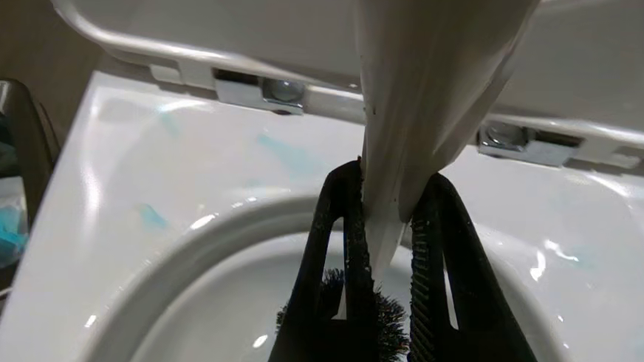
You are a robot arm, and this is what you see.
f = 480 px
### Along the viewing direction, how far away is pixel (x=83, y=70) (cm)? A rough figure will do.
80 centimeters.

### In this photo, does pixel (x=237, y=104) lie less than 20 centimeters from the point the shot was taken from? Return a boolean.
False

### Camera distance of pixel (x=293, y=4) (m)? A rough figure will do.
0.24 meters.

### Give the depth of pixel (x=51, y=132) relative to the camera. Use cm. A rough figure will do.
48 centimeters.

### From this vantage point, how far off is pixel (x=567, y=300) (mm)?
276 millimeters.

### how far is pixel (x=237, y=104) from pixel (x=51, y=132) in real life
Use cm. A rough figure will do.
27 centimeters.

